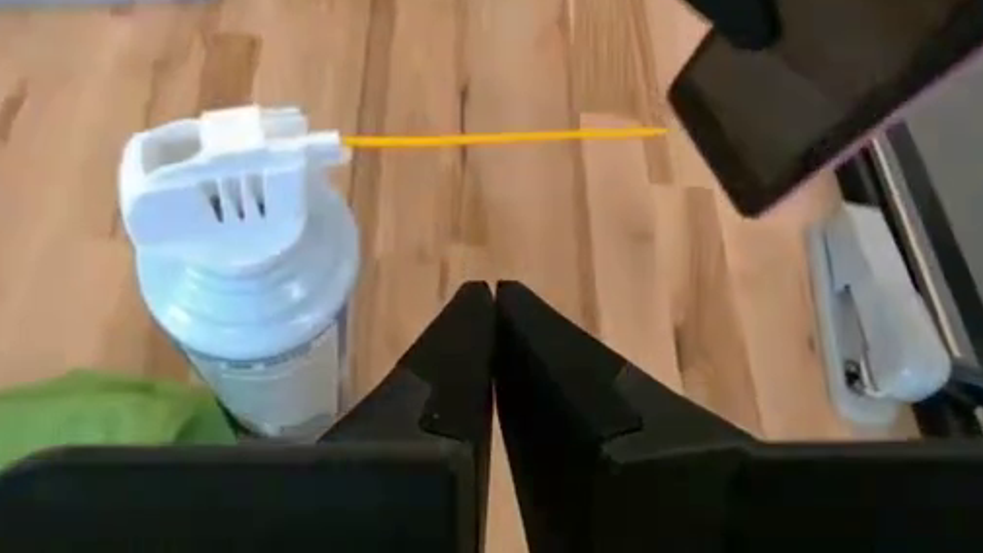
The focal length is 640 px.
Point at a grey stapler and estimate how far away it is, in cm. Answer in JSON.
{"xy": [888, 357], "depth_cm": 33.0}
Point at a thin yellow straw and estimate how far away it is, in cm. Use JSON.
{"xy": [623, 133], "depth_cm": 43.1}
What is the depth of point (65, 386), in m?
0.30
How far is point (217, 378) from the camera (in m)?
0.20
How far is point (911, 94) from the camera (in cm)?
19.0
